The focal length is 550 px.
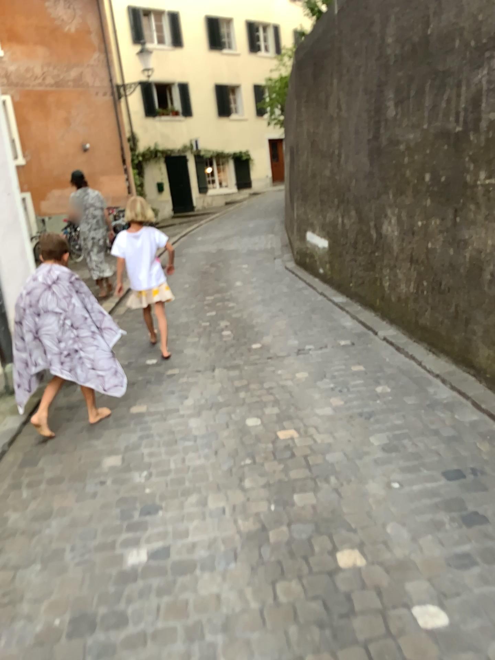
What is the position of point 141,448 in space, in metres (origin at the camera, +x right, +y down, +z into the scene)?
(-0.57, 0.65, 2.93)

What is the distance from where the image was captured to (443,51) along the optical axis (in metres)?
3.48

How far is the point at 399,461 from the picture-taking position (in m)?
2.61

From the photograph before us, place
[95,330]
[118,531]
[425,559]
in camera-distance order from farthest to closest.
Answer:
[95,330] > [118,531] > [425,559]

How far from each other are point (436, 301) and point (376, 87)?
6.47 feet

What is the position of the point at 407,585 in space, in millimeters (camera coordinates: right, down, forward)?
(540, 875, 1856)

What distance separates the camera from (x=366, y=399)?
331cm

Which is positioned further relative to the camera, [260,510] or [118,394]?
[118,394]

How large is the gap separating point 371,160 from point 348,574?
12.2ft

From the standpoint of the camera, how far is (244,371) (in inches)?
155

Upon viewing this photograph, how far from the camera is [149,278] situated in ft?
14.0

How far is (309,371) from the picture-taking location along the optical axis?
384 centimetres

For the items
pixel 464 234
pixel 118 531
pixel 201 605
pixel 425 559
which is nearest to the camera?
pixel 201 605

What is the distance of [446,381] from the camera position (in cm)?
344

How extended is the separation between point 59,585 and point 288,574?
2.73 feet

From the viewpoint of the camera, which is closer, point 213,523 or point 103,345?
point 213,523

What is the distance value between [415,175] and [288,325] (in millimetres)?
1670

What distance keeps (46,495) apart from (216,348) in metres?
2.12

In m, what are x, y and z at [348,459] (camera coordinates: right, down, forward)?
(0.49, 0.64, 2.67)

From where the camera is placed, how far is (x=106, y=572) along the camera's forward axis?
203 centimetres

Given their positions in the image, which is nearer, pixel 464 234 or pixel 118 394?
pixel 118 394

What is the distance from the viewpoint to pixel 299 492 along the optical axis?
243cm

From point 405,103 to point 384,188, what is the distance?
696mm
